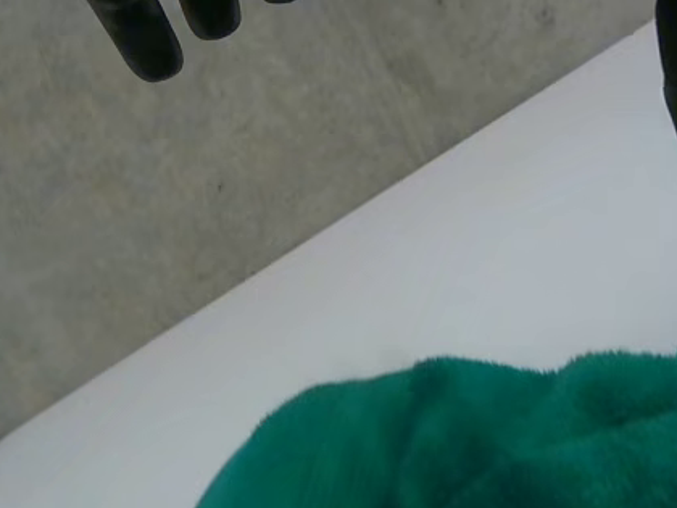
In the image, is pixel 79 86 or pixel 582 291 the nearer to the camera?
pixel 582 291

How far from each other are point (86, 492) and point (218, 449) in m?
0.119

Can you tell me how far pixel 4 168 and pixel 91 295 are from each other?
0.476ft

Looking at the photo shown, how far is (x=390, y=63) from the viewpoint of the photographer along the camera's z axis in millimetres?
679

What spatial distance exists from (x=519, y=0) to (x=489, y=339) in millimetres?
462

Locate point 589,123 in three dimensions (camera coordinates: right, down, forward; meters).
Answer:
(0.246, -0.128, 0.594)

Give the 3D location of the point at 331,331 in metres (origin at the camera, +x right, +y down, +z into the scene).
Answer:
(-0.005, 0.063, 0.529)

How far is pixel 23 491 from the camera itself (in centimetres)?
55.8

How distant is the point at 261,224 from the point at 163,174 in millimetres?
112

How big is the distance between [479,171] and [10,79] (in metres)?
0.445

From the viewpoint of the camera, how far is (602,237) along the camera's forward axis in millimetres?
438

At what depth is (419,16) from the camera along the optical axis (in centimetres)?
67.3

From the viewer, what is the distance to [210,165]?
65.8 centimetres

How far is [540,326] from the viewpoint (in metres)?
0.397

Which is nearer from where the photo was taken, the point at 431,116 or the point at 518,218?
the point at 518,218

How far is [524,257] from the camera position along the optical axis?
46.7 cm

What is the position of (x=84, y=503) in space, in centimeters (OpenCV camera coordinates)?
(-18.5, 18.3, 49.4)

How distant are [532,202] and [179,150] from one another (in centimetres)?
34.9

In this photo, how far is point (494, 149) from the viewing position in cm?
66.1

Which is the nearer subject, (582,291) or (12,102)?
(582,291)

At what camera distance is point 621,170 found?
496 millimetres
